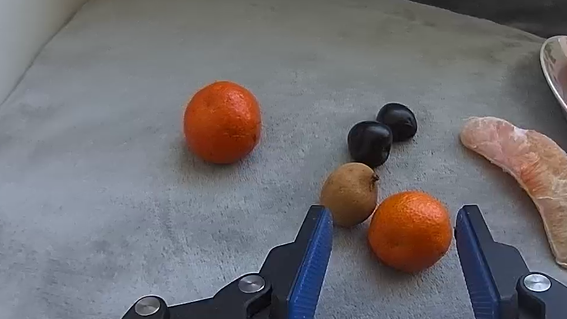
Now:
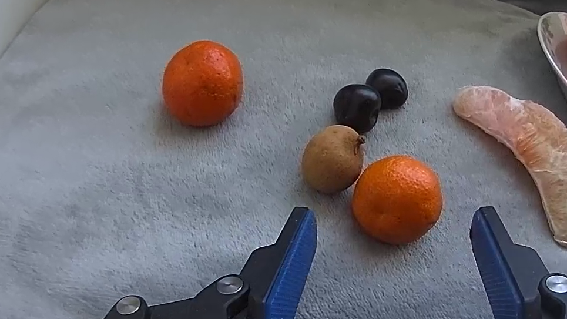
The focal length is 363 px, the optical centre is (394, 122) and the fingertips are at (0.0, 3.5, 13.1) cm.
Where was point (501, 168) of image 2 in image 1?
[506, 195]
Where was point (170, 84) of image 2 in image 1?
[192, 124]
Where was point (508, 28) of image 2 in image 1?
[511, 53]
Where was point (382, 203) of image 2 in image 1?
[397, 236]
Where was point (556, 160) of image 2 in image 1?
[557, 187]
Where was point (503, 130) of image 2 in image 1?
[507, 160]
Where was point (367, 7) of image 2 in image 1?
[374, 37]
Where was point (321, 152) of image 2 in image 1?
[339, 189]
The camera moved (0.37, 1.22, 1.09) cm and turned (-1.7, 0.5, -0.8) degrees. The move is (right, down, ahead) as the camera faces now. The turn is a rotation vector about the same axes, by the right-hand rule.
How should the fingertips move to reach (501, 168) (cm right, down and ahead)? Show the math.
Match in image 1: (506, 195)
Lens distortion: too large to triangulate
Depth by eye ≈ 19.1 cm
Right of the camera ≈ 5.8 cm
Down from the camera ≈ 2.5 cm
From the fingertips = (right, down, depth) - fingertips = (5.8, 2.5, 19.1) - (0.0, 3.5, 13.1) = (5.8, -1.0, 6.0) cm
Between the fingers? no
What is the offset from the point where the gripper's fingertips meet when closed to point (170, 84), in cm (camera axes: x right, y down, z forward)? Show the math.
Match in image 1: (192, 124)
Lens distortion: too large to triangulate
Depth by eye ≈ 13.8 cm
Right of the camera ≈ -9.9 cm
Down from the camera ≈ -1.7 cm
From the fingertips = (right, down, depth) - fingertips = (-9.9, -1.7, 13.8) - (0.0, 3.5, 13.1) = (-9.9, -5.2, 0.7) cm
Between the fingers? no
